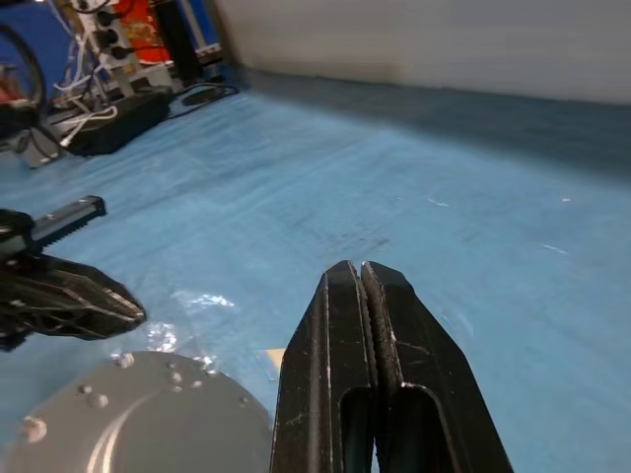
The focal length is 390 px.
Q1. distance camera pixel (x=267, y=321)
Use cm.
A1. 26.4 centimetres

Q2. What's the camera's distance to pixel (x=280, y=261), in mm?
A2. 317 millimetres

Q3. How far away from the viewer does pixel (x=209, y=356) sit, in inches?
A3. 9.9 inches

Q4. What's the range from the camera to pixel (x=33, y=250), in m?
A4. 0.188 metres

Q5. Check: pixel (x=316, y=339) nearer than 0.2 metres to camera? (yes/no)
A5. yes

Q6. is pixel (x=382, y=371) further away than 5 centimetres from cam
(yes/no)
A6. yes

